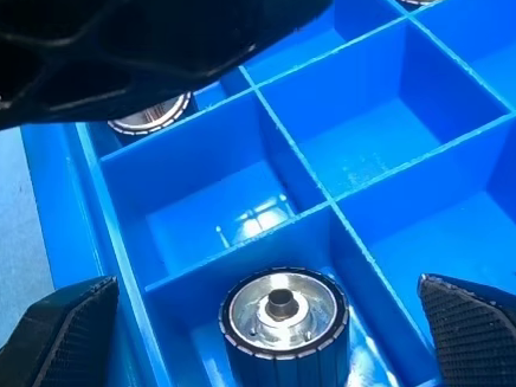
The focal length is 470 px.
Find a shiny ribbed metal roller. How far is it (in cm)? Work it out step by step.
Pixel: (285, 317)
Edge pixels: (225, 338), (348, 338)
Size in the image = 348 - 225 = 123 px
True size ~ 2.7 cm
Depth = focal length * true size / size in the image = 470 * 2.7 / 123 = 10.3 cm
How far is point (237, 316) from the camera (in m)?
0.110
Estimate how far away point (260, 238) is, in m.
0.113
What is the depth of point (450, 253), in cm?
13.1
